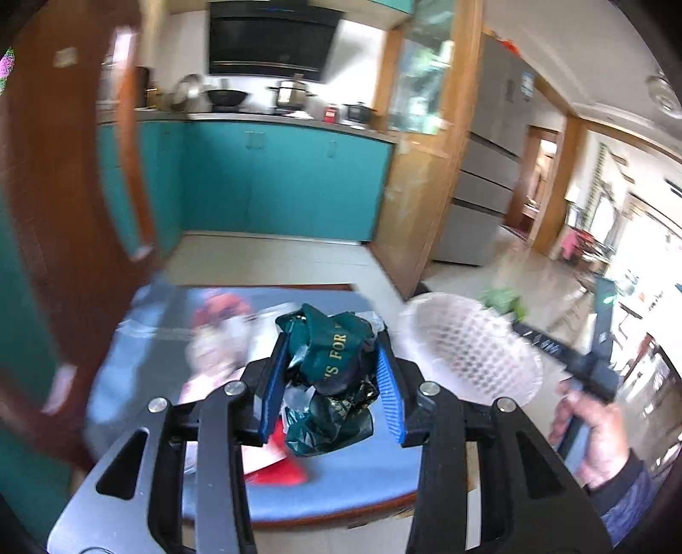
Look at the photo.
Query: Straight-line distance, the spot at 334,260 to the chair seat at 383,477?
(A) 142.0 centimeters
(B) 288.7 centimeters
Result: A
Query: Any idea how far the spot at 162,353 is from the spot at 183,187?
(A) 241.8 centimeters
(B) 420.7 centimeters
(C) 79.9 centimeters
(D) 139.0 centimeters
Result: D
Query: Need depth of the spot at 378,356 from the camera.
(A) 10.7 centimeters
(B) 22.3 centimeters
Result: A
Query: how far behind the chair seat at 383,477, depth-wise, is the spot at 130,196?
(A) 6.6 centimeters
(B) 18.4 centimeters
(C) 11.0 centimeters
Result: C
